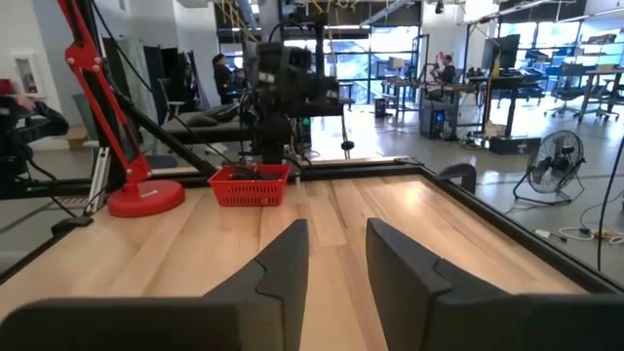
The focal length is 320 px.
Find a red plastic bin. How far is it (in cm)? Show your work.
Pixel: (251, 190)
Edges: (210, 185), (285, 185)
Apparent span = 285 − 210 = 75 px
Physical span ≈ 14.3 cm
Distance = focal length × physical span / apparent span = 320 × 14.3 / 75 = 61.0 cm
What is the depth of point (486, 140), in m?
4.333
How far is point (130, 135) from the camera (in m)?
0.618
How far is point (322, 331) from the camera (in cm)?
31.8
